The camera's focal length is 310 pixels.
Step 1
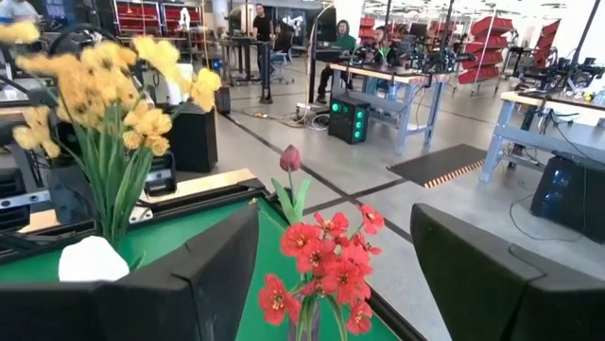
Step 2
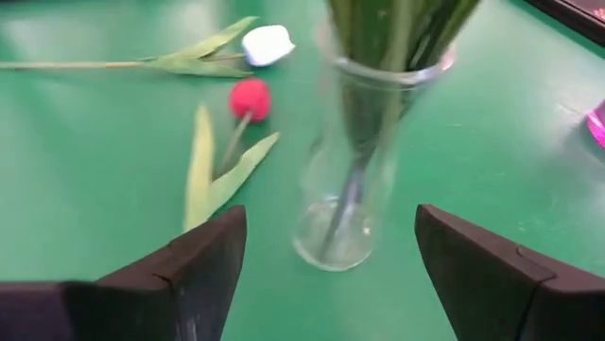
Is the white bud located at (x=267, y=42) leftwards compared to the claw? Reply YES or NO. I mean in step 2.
YES.
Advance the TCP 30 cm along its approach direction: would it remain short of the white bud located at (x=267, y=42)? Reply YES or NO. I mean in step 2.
NO.
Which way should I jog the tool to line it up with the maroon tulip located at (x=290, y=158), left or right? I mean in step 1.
left
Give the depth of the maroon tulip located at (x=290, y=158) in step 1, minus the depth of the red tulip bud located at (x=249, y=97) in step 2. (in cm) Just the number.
25.2
